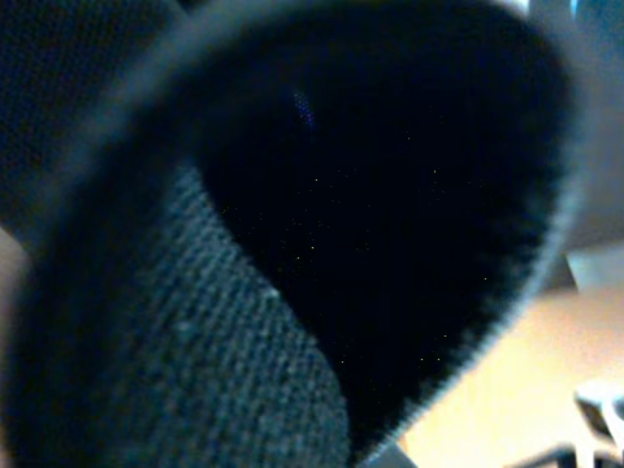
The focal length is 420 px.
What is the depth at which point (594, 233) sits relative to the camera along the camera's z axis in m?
1.006

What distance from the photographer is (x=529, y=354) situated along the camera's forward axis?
3.414ft

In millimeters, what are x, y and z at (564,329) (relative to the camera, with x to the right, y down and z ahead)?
(609, 231, 1034)

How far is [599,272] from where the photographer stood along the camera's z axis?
104.1 cm

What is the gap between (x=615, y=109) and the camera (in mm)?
1059

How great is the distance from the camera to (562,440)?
0.948 metres

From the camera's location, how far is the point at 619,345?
974 mm

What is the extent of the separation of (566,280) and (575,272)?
2.9cm

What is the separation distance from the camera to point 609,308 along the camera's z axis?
101.5cm

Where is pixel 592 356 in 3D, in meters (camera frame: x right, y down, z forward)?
(0.643, 0.283, 0.986)

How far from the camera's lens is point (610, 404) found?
364 millimetres

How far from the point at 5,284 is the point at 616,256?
1217mm

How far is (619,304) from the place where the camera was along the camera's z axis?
1.009 metres

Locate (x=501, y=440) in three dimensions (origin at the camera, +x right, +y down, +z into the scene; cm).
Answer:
(44.0, 48.1, 99.3)

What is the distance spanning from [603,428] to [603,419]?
0.012m
